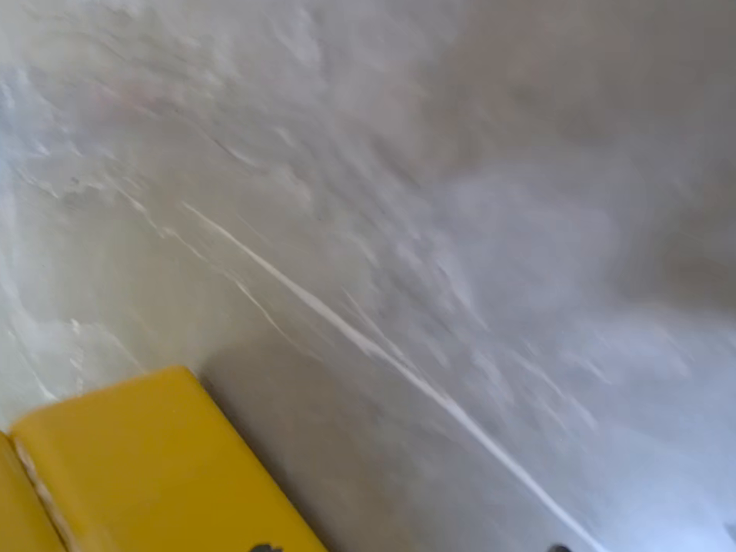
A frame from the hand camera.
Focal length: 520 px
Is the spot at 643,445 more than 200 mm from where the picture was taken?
No.

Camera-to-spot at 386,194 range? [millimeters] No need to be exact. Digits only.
170

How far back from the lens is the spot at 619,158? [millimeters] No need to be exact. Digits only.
123

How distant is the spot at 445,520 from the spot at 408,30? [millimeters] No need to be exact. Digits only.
148

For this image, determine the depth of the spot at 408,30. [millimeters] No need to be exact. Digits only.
155

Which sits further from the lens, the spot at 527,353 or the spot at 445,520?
spot at 445,520

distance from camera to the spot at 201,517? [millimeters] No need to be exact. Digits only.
197

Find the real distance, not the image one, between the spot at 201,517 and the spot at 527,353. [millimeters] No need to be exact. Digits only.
135

